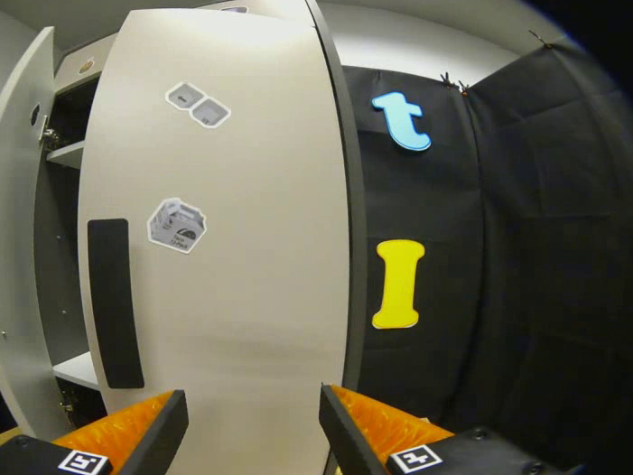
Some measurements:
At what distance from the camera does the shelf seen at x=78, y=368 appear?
about 185 mm

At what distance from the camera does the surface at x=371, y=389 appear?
about 556 mm

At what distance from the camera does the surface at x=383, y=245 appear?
about 553 mm

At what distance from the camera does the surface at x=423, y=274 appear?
about 565 mm

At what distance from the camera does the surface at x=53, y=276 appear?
about 195 mm

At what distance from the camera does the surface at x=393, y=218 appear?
about 552 mm

